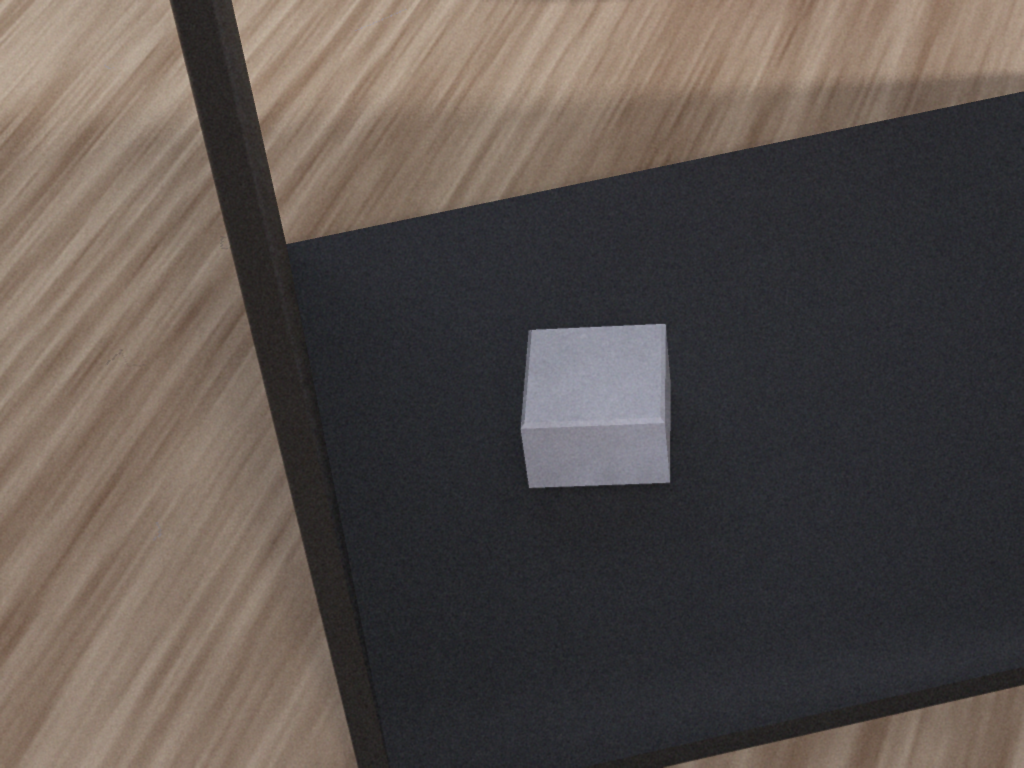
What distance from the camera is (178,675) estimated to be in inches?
16.55

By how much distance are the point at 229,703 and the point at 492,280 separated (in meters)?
0.12

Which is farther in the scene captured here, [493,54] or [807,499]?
[493,54]

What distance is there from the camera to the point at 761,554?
42.1 cm

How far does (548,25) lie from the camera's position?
0.58m

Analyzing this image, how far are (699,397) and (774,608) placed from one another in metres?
0.06

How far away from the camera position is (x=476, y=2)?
0.59 metres

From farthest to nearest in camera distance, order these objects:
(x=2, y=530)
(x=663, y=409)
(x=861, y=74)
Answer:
(x=861, y=74)
(x=2, y=530)
(x=663, y=409)

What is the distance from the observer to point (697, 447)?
1.459 feet

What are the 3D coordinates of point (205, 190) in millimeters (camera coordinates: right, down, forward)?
(-76, -48, 540)

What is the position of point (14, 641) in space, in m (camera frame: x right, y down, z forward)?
(-0.098, 0.051, 0.432)

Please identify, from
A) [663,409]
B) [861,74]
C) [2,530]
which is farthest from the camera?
[861,74]

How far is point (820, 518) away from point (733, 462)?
0.02 meters

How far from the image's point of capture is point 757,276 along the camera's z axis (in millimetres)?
484

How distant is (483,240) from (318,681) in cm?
13.0

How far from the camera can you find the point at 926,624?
40.3 centimetres

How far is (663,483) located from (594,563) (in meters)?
0.03

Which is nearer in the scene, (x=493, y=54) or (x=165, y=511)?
(x=165, y=511)

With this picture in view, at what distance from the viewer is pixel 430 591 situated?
0.42 m

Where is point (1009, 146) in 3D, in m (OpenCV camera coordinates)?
(0.116, -0.055, 0.509)

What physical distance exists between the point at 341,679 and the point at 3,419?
6.10 inches

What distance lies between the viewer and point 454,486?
0.44 metres
